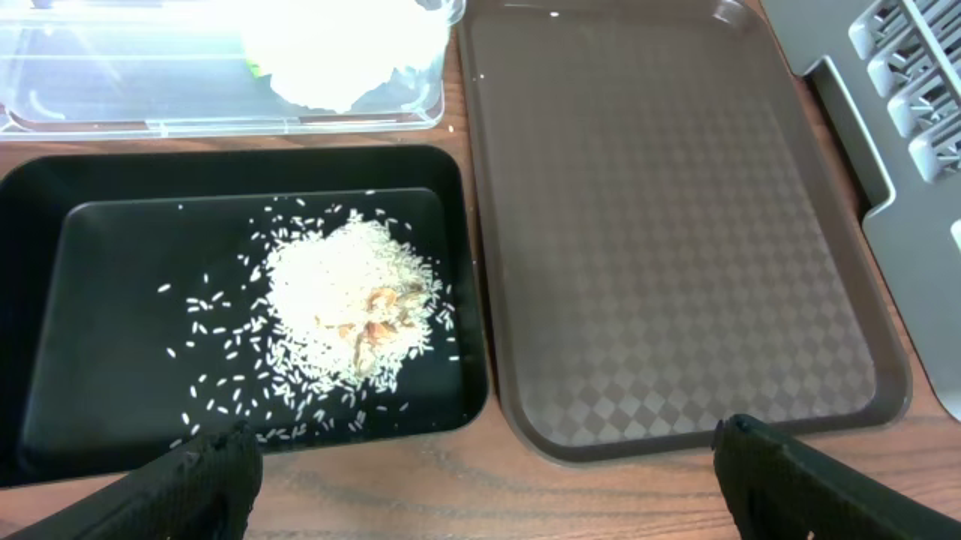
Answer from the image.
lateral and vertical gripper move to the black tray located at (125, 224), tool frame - 9.3 inches left, 1.6 inches down
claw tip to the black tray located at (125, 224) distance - 13.1 inches
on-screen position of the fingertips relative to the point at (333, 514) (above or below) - above
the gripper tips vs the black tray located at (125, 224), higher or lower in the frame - lower
